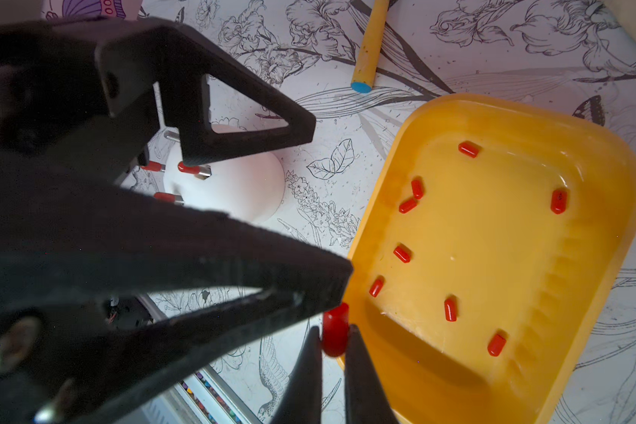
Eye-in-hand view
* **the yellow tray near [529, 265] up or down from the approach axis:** down
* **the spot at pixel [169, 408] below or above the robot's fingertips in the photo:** below
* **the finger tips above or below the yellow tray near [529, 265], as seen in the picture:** below
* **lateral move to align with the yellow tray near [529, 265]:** right: 17.6 centimeters
